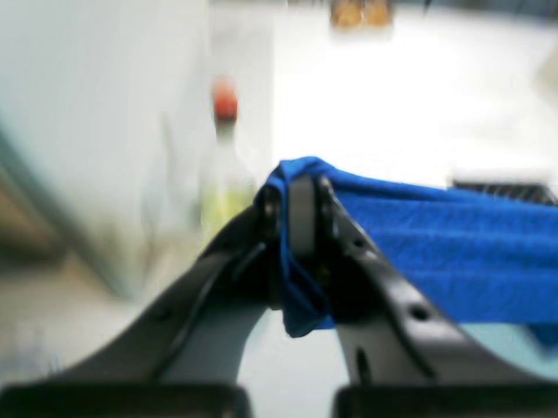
The range from the camera to the point at (454, 184) is 55.3 centimetres.
The range from the camera to the point at (90, 134) is 26.9 centimetres.
The range from the camera to the point at (313, 227) is 10.0 centimetres.
The range from the camera to the point at (476, 110) is 70.4 centimetres.
The range from the camera to the point at (55, 81) is 22.2 centimetres.
The range from the camera to the point at (526, 36) is 97.3 centimetres.
